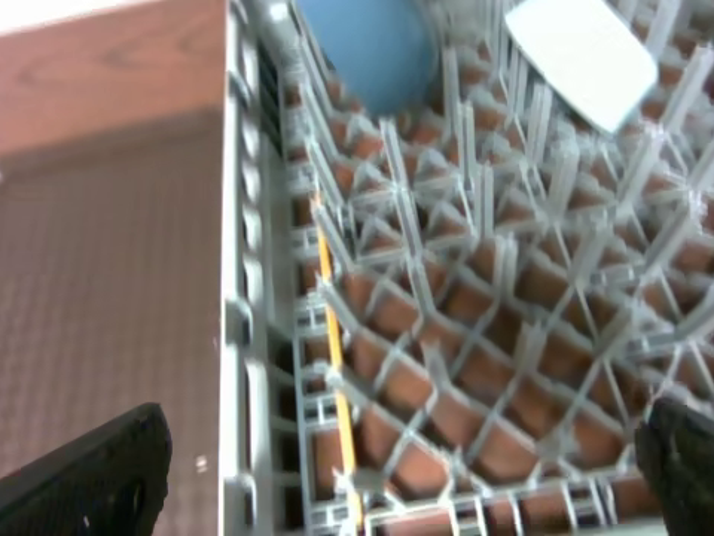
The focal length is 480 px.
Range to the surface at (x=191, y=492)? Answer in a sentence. From the viewpoint of this photo, the surface at (x=191, y=492) is 33.7 cm away.
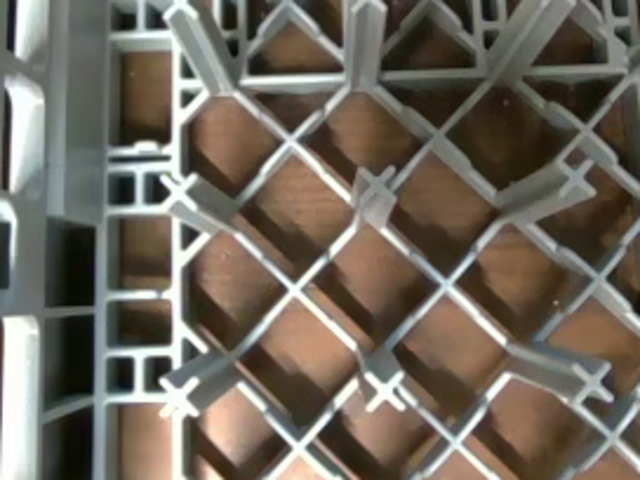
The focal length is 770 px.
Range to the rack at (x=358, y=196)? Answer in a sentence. From the viewpoint of this photo, the rack at (x=358, y=196) is 27.1 cm away.
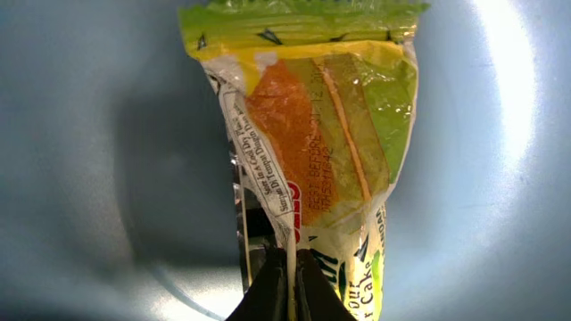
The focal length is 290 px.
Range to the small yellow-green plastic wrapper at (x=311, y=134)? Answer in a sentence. From the viewpoint of this photo, the small yellow-green plastic wrapper at (x=311, y=134) is 8.0 cm away.
